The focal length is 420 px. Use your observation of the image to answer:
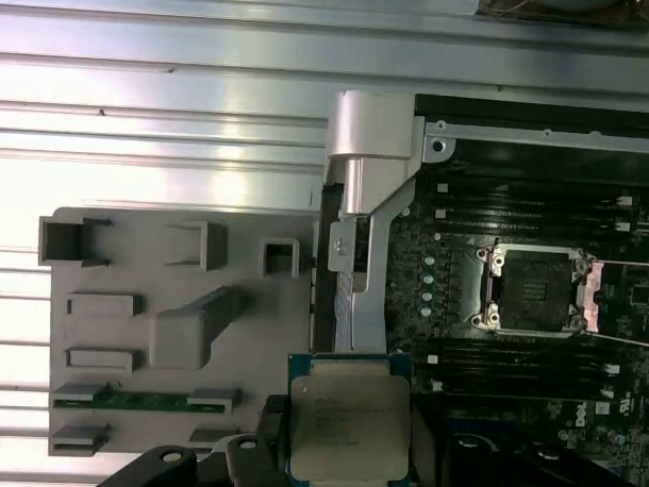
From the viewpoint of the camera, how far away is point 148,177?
0.358 m

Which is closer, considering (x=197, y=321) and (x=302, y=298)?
(x=197, y=321)

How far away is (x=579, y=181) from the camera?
341 millimetres

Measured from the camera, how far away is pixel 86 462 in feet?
1.181

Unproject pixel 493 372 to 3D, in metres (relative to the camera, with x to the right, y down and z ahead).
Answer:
(0.140, 0.108, 0.348)

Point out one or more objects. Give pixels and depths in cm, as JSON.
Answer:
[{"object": "grey moulded tray", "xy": [177, 329], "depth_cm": 21.5}, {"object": "cpu", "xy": [349, 424], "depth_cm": 14.9}, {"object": "dark square socket", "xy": [538, 289], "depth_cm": 34.7}]

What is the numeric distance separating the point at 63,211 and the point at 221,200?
0.132m

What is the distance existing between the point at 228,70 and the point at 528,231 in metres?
0.285

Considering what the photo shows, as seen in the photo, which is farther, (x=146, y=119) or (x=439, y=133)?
(x=146, y=119)

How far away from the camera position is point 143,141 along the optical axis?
0.358 metres

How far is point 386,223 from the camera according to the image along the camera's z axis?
0.686 feet

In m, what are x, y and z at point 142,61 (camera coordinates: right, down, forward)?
(-0.154, -0.155, 0.356)

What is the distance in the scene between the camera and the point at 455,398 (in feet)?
1.142

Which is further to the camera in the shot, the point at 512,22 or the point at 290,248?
the point at 512,22

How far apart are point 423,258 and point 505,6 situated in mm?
226

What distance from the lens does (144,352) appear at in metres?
0.352

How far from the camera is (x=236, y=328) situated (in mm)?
355

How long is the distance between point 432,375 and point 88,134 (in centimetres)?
35.2
